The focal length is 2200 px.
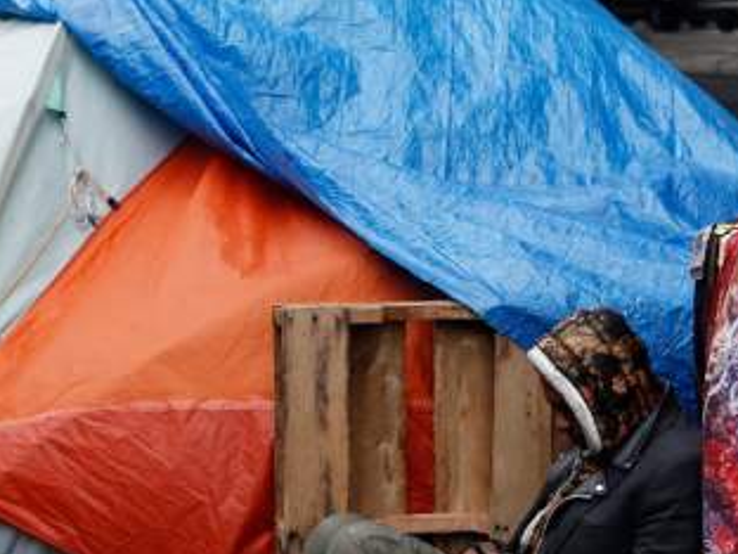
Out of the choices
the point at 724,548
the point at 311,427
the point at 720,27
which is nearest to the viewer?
the point at 724,548

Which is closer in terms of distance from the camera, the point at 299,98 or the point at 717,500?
the point at 717,500

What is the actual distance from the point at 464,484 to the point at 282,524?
451 millimetres

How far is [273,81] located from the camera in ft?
18.9

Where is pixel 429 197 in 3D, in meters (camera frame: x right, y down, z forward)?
(0.15, -0.20, 5.63)

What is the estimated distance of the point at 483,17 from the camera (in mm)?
6185

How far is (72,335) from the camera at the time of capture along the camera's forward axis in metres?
5.30

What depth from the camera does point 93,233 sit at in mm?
5589

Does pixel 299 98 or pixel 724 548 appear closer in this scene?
pixel 724 548

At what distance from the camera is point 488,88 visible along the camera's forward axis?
6.01 m

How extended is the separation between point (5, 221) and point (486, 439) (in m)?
1.38

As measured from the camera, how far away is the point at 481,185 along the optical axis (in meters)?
5.79

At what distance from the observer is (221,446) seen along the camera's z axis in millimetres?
5156

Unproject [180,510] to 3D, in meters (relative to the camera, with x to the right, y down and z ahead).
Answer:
(-0.44, 0.54, 5.10)

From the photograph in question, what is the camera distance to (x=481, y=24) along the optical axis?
20.2ft

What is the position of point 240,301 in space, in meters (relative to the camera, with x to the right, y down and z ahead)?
(-0.31, 0.06, 5.32)

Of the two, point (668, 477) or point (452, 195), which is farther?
point (452, 195)

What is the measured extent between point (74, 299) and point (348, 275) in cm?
68

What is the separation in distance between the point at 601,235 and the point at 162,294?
117cm

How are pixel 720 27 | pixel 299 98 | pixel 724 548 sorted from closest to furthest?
1. pixel 724 548
2. pixel 299 98
3. pixel 720 27

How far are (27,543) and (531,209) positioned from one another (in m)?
1.58

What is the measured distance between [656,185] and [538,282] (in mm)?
858

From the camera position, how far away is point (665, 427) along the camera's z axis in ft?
14.3
